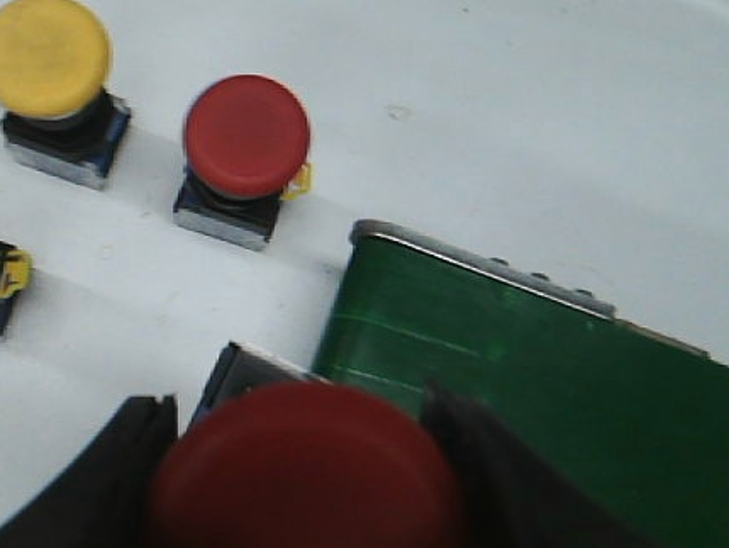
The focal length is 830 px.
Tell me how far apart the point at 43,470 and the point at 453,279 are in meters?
0.154

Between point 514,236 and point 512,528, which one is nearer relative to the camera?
point 512,528

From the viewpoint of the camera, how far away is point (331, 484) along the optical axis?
95 mm

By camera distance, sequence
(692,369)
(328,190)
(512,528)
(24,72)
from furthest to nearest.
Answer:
1. (328,190)
2. (692,369)
3. (24,72)
4. (512,528)

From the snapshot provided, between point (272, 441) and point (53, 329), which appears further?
point (53, 329)

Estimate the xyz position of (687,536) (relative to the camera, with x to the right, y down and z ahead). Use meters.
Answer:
(0.092, 0.075, 0.250)

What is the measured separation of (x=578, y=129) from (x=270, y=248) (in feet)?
0.454

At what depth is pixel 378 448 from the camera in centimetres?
9.7

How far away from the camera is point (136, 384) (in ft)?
0.954

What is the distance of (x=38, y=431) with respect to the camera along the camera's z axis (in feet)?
0.922

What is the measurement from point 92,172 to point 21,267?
4.5 cm

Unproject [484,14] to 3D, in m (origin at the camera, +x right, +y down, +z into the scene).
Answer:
(0.050, -0.109, 0.354)

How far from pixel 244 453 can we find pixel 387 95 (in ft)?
0.849

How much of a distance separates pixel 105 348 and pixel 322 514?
0.216m

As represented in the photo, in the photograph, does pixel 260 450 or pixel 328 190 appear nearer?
pixel 260 450

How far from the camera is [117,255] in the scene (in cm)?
29.9

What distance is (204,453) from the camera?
0.314 feet

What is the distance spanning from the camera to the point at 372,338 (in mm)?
242

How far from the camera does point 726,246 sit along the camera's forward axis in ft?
1.157

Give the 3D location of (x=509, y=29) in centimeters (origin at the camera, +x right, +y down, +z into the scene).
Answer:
(6.0, -10.2, 35.5)

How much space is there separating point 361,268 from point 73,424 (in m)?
0.119

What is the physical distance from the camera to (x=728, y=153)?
36.3cm

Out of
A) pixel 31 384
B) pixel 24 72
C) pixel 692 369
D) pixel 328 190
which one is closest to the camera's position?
pixel 24 72
